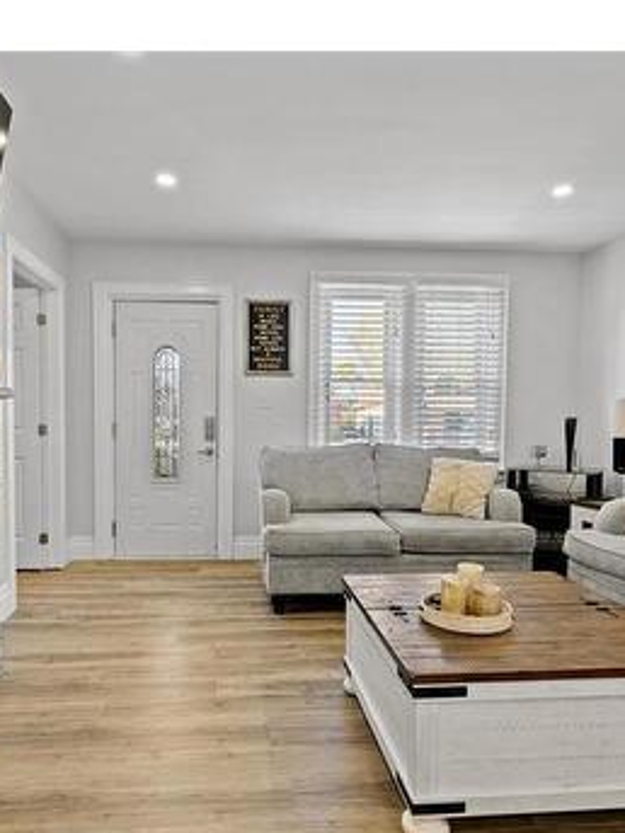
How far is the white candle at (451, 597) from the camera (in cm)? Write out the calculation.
Endpoints: (453, 574), (453, 614)
Physical size ≈ 12.5 cm
Apparent size = 614 - 574 = 40 px
Focal length ≈ 630 px
Depth = focal length · physical size / apparent size = 630 · 12.5 / 40 = 196.9 cm
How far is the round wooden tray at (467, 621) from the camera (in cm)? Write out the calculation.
Endpoints: (421, 619), (514, 617)
Physical size ≈ 28.0 cm
Apparent size = √((514 - 421)² + (619 - 617)²) = 93 px
Depth = focal length · physical size / apparent size = 630 · 28.0 / 93 = 189.7 cm
